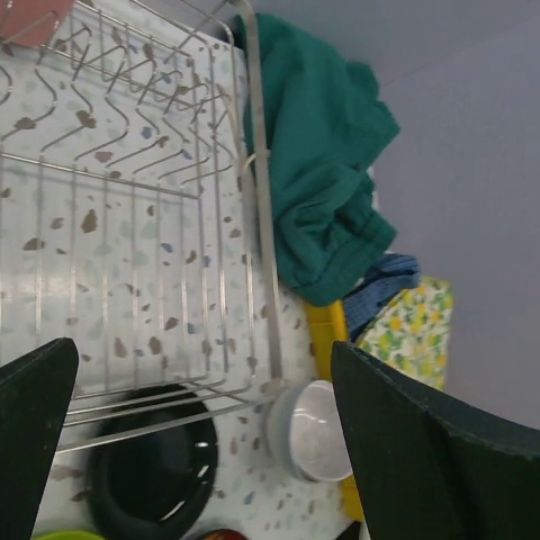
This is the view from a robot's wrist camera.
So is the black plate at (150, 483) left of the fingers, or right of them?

Left

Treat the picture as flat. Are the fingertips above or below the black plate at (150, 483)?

Above

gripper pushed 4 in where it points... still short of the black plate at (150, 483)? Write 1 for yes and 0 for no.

0

